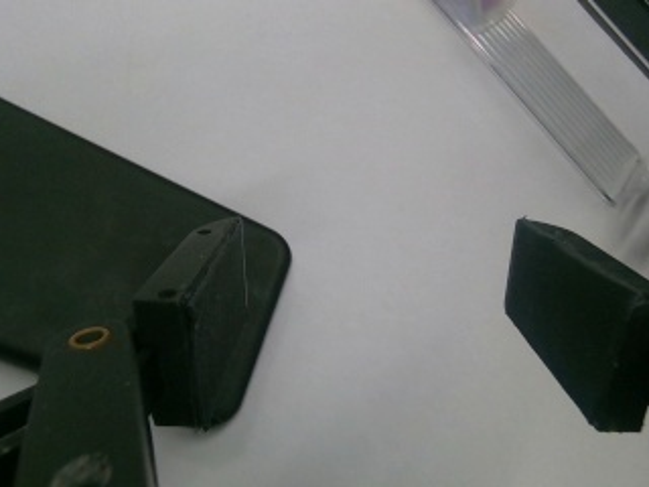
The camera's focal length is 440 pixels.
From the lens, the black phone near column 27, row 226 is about six inches away.
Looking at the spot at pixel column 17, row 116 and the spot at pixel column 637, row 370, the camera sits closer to the spot at pixel column 637, row 370.
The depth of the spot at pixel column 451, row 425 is seven inches.
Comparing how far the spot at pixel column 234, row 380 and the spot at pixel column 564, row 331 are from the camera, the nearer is the spot at pixel column 564, row 331.
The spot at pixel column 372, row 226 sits eight inches from the camera.
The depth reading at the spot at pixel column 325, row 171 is eight inches.
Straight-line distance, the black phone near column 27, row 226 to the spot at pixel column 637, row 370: seven inches.
